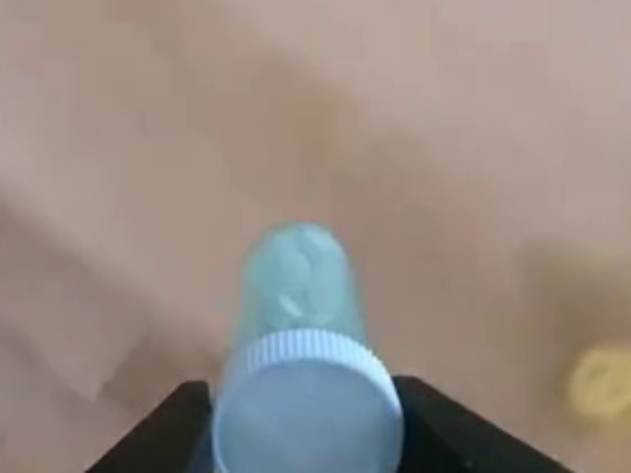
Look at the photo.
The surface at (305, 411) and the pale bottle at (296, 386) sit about 4 mm from each other.
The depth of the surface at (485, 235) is 207 mm.
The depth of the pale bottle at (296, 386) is 94 mm.
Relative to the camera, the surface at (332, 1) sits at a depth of 208 mm.
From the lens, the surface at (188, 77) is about 350 mm away.
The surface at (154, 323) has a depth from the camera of 336 mm.
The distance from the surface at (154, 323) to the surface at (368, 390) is 255 mm.
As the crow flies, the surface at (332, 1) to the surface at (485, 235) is 77 mm.
